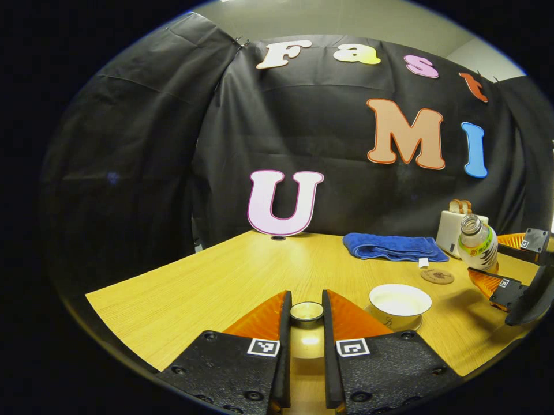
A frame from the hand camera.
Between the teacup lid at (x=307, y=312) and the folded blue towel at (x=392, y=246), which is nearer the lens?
the teacup lid
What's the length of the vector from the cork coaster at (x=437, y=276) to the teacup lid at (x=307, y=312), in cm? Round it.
approximately 39 centimetres
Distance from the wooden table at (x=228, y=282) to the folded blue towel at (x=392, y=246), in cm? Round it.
approximately 47 centimetres
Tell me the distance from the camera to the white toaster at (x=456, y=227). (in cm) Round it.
approximately 38 centimetres
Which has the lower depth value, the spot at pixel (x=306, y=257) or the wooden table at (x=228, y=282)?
the wooden table at (x=228, y=282)
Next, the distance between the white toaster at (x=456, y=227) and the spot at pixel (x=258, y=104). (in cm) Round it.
approximately 102 centimetres
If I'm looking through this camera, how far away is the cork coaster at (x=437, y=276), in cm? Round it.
approximately 27 centimetres
